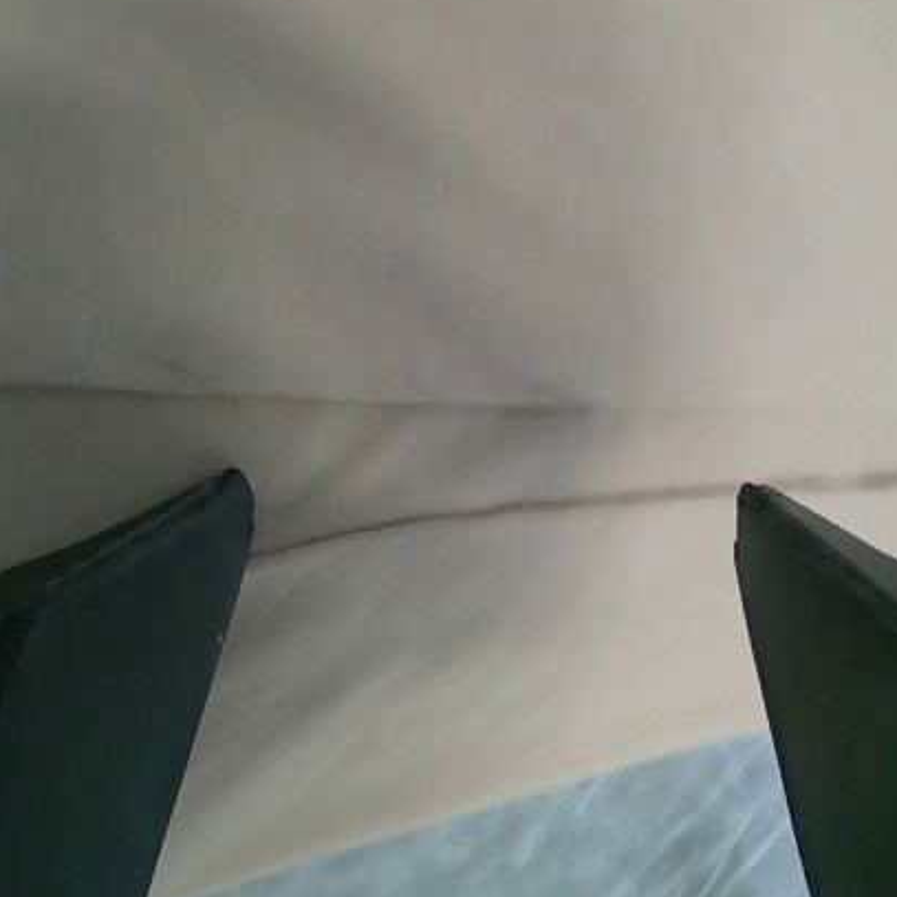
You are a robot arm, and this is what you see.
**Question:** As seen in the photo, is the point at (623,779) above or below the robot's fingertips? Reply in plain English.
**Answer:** The point at (623,779) appears below the robot's fingertips in the photo.

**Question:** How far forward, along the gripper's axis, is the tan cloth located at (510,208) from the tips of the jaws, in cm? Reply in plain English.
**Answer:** Ignoring sideways offset, the tan cloth located at (510,208) is ahead of the fingertips along the approach axis by 4.6 cm.

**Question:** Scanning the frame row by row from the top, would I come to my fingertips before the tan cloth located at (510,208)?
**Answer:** No.

